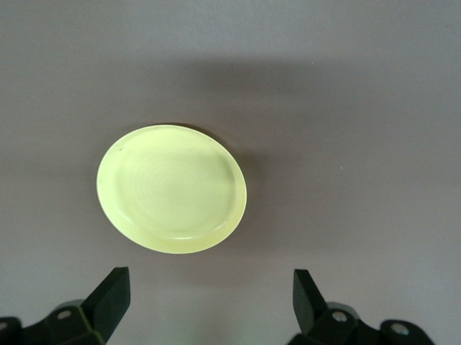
**What translation, sideways and vertical only, points the jaws at the yellow plate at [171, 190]?
(A) right by 66 millimetres, then up by 15 millimetres
(B) left by 66 millimetres, then up by 15 millimetres**
(B)

**Does the TCP fall short of the yellow plate after 100 millimetres along its heading?
(A) No
(B) Yes**
(B)

